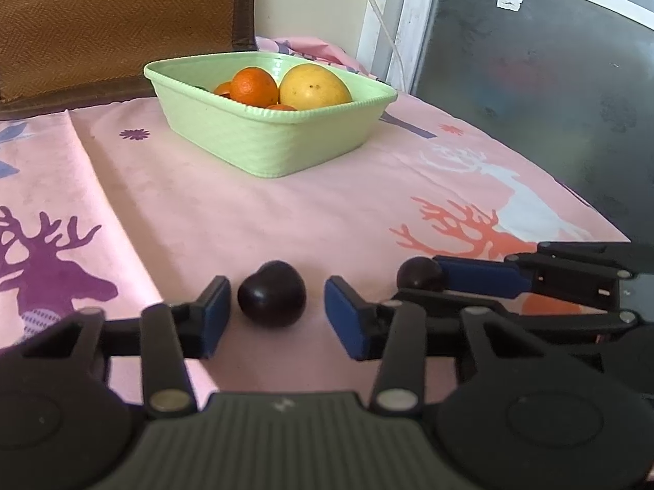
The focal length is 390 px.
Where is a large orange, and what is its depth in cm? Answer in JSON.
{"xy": [254, 87], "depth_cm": 28.7}
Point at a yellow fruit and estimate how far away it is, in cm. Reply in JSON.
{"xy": [309, 85], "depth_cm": 28.8}
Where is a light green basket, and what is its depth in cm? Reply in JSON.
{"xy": [269, 143], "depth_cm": 23.8}
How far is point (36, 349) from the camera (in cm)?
7.0
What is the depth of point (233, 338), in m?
0.15
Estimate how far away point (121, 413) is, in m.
0.05
